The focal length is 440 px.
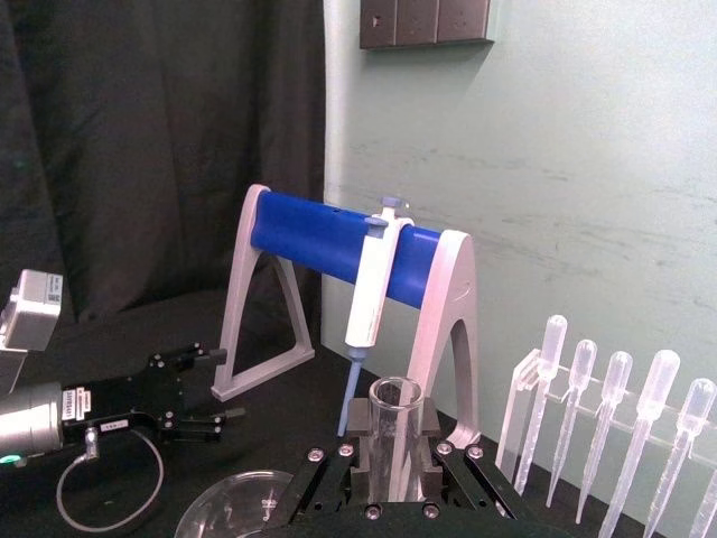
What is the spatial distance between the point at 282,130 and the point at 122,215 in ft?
1.17

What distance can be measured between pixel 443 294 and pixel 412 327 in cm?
65.2

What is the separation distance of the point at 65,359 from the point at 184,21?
578mm

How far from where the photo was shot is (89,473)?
0.47 meters

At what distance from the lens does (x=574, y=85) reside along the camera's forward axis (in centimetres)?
64.0

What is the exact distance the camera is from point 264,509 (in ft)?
1.10

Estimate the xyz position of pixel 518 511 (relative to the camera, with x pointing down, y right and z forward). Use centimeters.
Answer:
(6.1, 4.0, 11.0)

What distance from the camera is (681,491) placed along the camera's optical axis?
2.269ft

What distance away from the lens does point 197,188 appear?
33.18 inches

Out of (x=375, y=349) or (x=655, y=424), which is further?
(x=375, y=349)

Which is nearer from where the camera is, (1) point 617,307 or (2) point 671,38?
(2) point 671,38

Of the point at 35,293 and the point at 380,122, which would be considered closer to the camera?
the point at 35,293

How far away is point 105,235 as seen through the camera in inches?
30.09

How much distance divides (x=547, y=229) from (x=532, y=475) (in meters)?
0.40

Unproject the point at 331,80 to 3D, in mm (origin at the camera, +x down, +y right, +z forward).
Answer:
(-415, -59, 963)

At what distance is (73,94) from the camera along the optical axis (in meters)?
0.66

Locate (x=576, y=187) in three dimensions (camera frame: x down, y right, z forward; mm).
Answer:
(-126, 335, 674)

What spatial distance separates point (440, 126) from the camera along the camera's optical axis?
32.06 inches

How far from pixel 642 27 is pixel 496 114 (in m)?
0.22

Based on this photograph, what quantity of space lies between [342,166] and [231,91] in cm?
29.7

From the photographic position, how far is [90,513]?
0.43 m

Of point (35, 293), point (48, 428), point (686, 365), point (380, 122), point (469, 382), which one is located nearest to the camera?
point (35, 293)

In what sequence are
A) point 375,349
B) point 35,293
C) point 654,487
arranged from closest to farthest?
point 35,293
point 654,487
point 375,349
